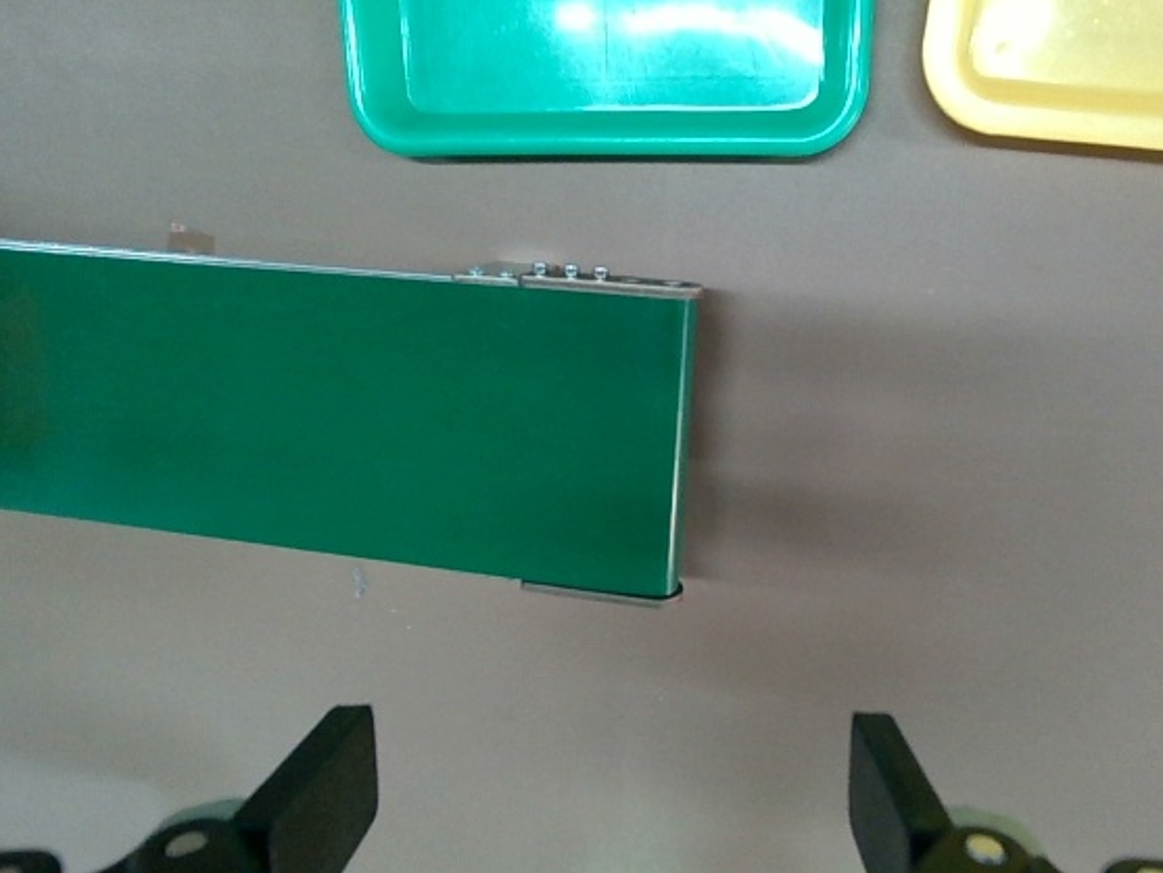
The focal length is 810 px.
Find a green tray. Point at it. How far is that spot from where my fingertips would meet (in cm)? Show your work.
Where the fingertips would meet: at (620, 732), depth ≈ 16.4 cm
Green tray: at (489, 42), depth ≈ 40.4 cm
Forward = object depth − fingertip depth = 40.4 − 16.4 = 24.0 cm
Right of the fingertips ≈ -8.2 cm
Down from the fingertips ≈ -25.9 cm
Total distance = √(forward² + right² + down²) = √(24.0² + (-8.2)² + (-25.9)²) = 36.2 cm
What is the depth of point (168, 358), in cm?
41.1
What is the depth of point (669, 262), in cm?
42.5
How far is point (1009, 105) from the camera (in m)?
0.356
